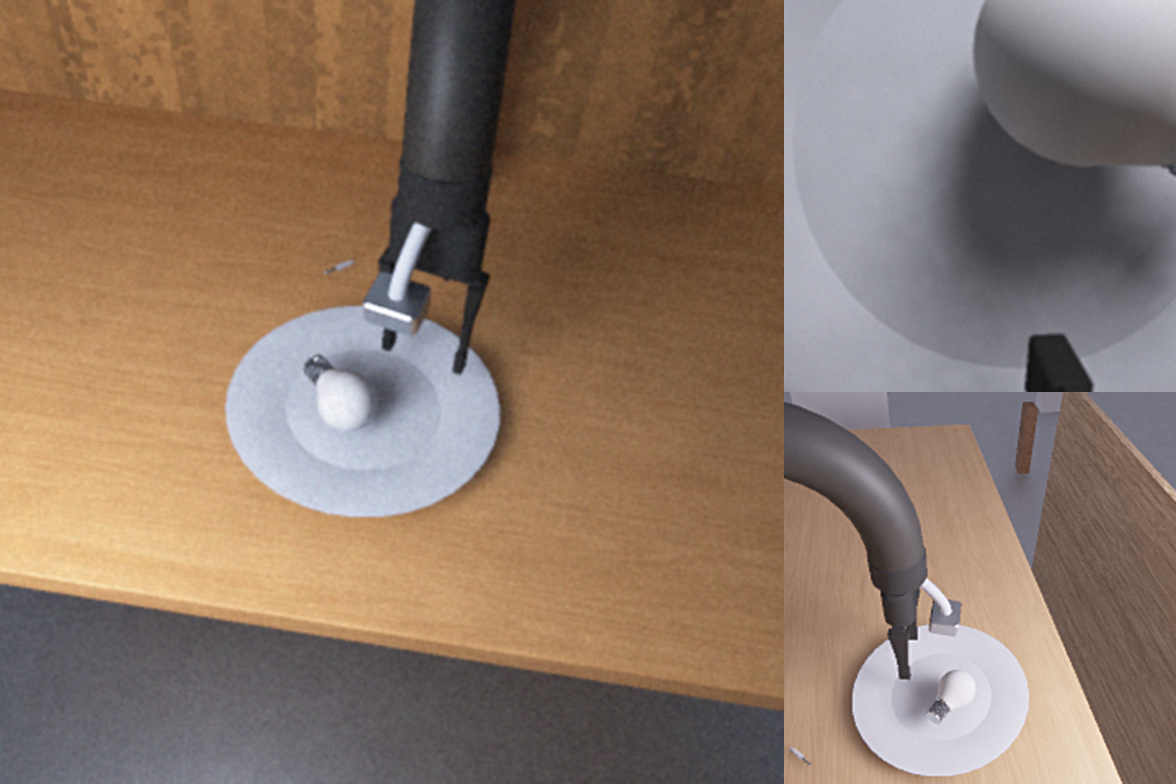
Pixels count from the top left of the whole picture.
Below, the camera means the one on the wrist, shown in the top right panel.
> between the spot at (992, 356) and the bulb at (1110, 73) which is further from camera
The spot at (992, 356) is more distant.
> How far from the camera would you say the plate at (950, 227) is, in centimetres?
About 13.7 centimetres.
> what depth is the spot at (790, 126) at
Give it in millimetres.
Maybe 129 millimetres.
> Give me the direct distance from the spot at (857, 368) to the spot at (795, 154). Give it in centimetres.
Somewhere around 7.4 centimetres.
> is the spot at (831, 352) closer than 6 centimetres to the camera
no
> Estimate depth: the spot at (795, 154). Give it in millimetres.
Close to 131 millimetres.
